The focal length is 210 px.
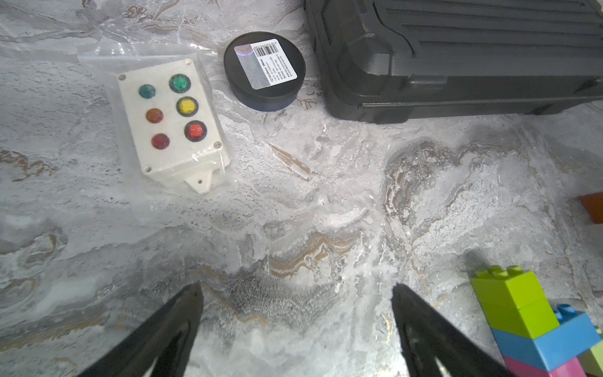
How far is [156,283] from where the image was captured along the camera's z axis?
0.512 feet

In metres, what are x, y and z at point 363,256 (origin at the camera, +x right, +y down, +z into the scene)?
(0.059, 0.065, 0.187)

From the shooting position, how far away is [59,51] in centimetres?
20.7

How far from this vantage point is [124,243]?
162 millimetres

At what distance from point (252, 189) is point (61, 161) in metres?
0.157

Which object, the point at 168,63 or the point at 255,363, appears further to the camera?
the point at 168,63

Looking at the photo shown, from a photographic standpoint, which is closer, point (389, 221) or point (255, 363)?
point (255, 363)

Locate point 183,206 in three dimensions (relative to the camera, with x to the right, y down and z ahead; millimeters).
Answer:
(-95, 22, 177)

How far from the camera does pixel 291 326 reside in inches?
6.34

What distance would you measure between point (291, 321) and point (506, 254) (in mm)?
222

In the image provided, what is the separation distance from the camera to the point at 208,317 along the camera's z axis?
0.155 metres

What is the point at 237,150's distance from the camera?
20.2 cm

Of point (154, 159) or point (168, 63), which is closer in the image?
point (154, 159)

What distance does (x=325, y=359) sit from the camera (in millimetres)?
158

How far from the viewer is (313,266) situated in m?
0.178

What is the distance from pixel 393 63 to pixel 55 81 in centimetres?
30.4

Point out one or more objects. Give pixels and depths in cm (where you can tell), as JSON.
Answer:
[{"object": "black round puck", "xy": [264, 71], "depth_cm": 21.2}, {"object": "clear bag", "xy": [169, 120]}, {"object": "build", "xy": [529, 319], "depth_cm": 16.0}]

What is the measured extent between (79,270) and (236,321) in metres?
0.118
